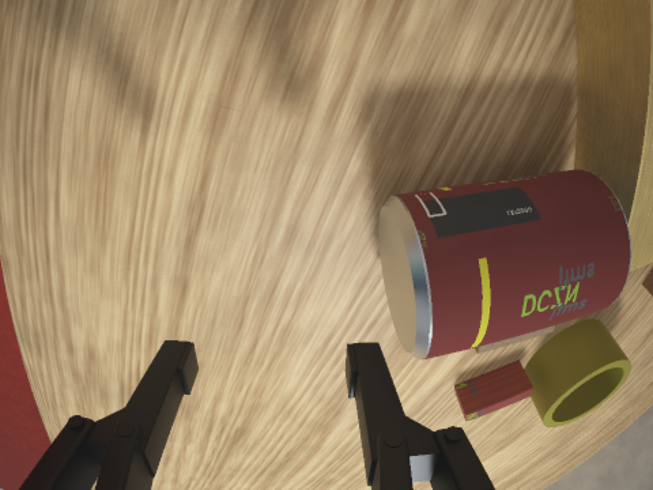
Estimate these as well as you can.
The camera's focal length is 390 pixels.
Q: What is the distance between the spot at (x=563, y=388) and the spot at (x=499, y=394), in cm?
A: around 5 cm
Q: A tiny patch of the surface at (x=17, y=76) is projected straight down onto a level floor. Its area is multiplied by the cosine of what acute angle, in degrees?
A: around 0 degrees
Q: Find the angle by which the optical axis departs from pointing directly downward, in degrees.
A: around 36 degrees
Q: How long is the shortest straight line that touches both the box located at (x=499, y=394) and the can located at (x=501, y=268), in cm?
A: around 11 cm
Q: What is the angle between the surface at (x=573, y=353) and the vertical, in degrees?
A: around 0 degrees
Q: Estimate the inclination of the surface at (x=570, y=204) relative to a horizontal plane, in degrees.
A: around 68 degrees
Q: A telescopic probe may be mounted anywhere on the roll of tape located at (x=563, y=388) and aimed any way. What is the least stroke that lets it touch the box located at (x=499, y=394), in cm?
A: around 1 cm
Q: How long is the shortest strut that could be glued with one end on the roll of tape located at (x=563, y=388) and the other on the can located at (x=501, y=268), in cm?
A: around 10 cm
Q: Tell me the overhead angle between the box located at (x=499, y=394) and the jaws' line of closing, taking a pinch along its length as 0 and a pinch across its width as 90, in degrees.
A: around 20 degrees
